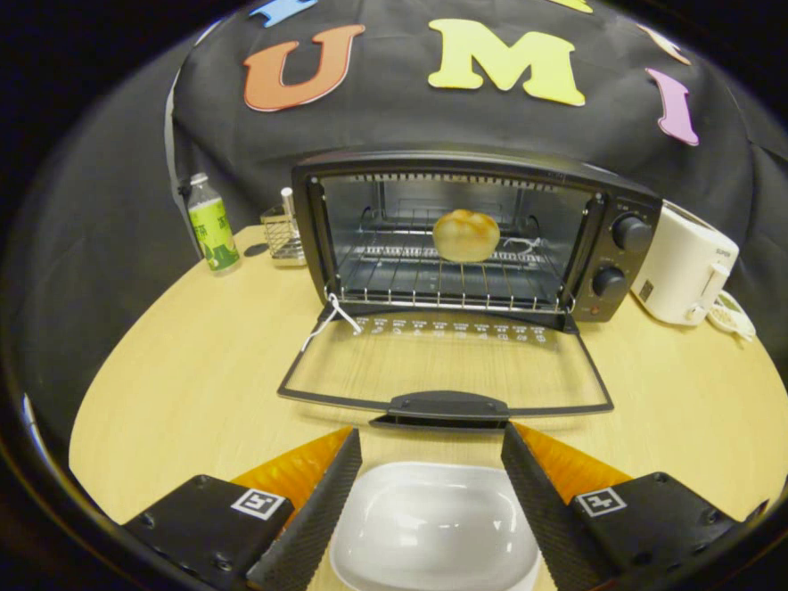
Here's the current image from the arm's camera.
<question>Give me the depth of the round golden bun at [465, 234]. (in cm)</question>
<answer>26.8</answer>
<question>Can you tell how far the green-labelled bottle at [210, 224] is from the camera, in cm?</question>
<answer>32.2</answer>
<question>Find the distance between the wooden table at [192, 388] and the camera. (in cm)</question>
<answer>22.5</answer>
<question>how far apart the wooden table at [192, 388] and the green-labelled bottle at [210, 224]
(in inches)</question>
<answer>11.2</answer>
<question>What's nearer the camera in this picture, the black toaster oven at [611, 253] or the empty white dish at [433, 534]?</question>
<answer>empty white dish</answer>
